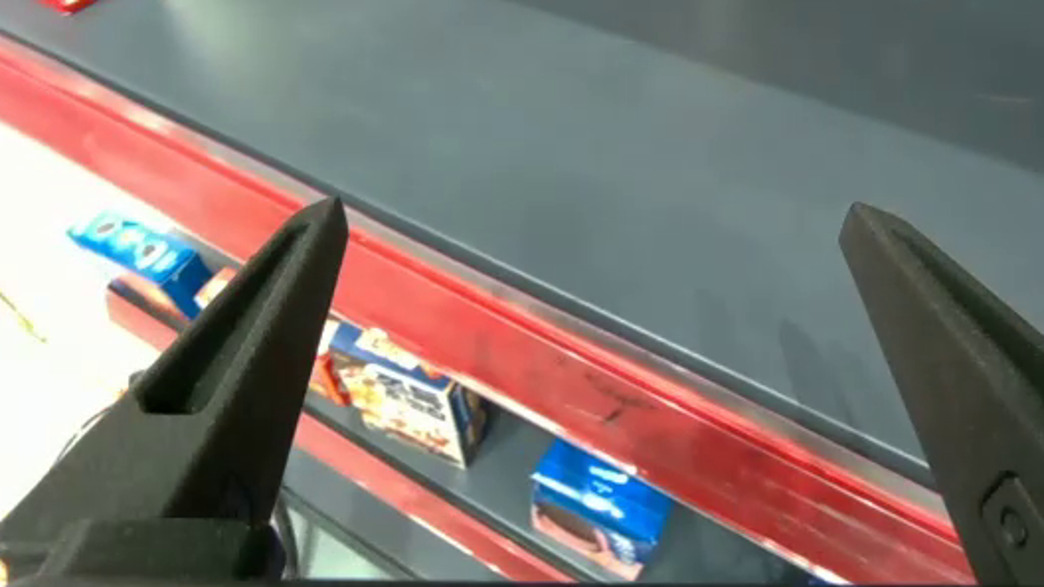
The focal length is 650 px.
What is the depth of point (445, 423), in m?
0.494
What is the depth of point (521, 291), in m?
0.204
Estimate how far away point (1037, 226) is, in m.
0.212
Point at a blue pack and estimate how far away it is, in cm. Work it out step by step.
Position in the image: (602, 510)
Opposite edges: (534, 475), (657, 543)
Size in pixels = √((657 − 534)² + (543 − 475)²) = 141 px
True size ≈ 9.2 cm
Distance from the camera = focal length × true size ÷ size in pixels = 650 × 9.2 ÷ 141 = 42.4 cm
